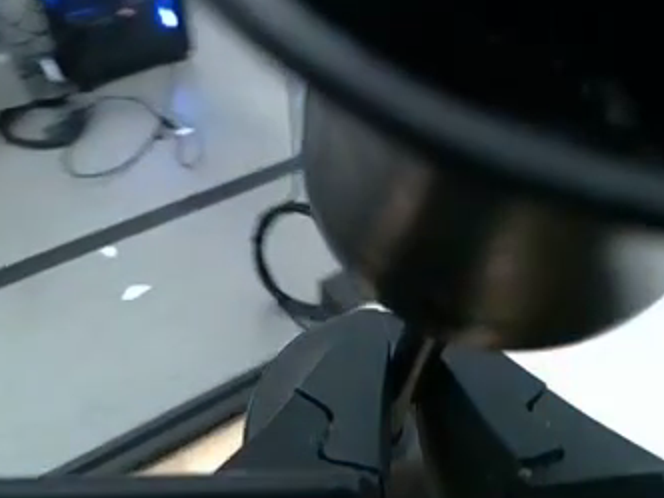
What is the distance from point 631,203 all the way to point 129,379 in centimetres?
151.6

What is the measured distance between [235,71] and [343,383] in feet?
8.160

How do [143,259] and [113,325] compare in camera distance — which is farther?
[143,259]

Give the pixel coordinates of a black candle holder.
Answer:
(589, 15)

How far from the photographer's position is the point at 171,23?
241.2 centimetres

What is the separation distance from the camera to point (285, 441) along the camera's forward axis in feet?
0.213

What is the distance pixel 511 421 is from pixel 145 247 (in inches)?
69.45

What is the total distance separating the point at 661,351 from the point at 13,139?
2175mm

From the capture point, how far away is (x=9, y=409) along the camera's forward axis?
1389 mm

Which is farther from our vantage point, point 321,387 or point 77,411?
point 77,411

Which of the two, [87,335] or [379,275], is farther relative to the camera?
[87,335]

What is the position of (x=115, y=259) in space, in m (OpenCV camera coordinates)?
(-0.574, 0.025, 1.713)

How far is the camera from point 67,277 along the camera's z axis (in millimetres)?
1670

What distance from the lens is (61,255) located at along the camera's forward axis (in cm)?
172.7

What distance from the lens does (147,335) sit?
5.051ft

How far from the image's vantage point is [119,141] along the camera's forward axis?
2099 millimetres

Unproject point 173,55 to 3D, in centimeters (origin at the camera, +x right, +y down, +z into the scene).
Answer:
(-62.3, -76.0, 250.1)

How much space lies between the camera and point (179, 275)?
5.511 ft
